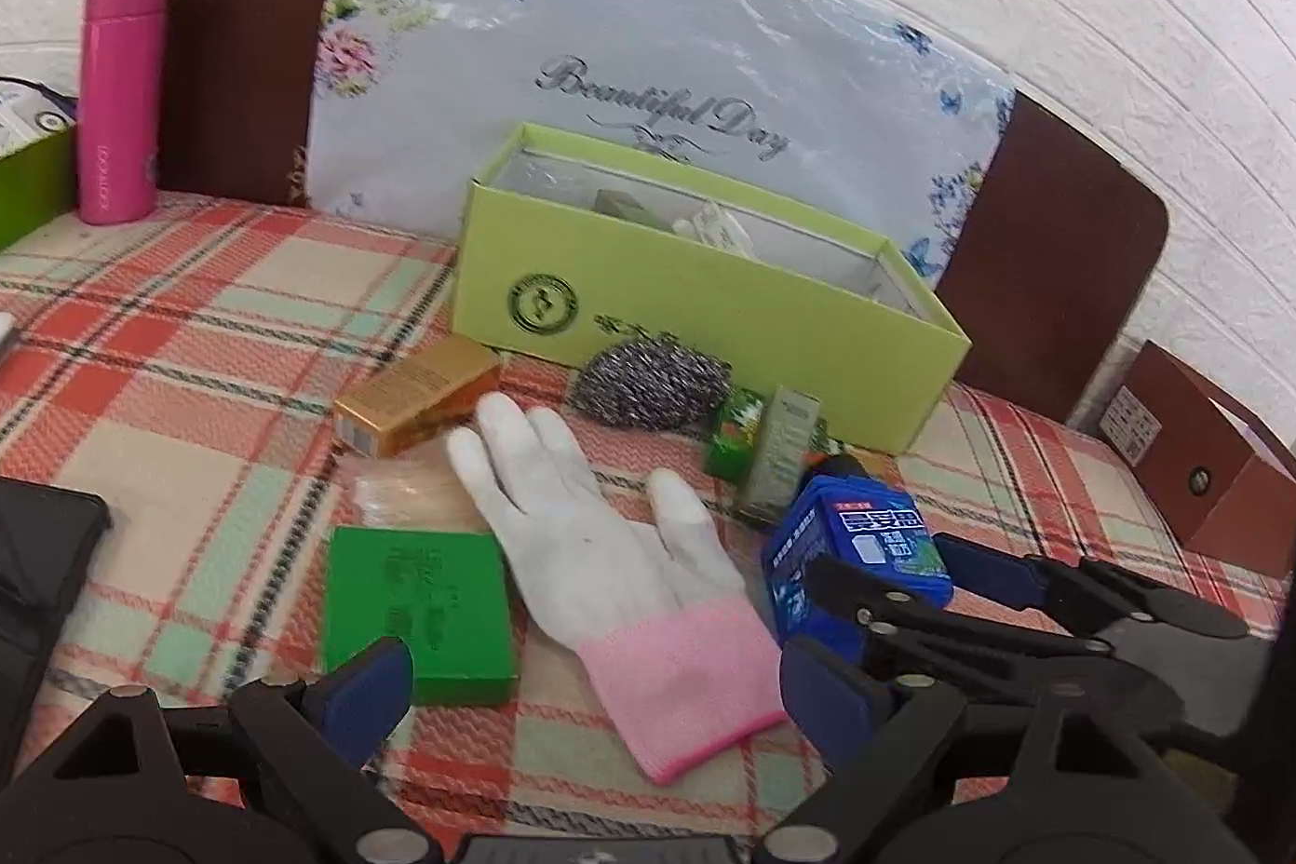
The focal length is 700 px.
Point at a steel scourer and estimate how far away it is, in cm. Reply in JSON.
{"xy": [652, 387], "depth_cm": 31.1}
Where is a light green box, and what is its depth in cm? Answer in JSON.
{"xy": [698, 322], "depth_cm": 32.6}
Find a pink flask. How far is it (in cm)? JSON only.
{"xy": [116, 89], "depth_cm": 31.3}
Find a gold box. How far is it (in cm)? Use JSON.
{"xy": [419, 397], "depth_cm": 27.1}
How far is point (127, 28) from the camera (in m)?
0.291
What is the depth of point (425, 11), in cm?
34.9
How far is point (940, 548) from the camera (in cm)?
23.5
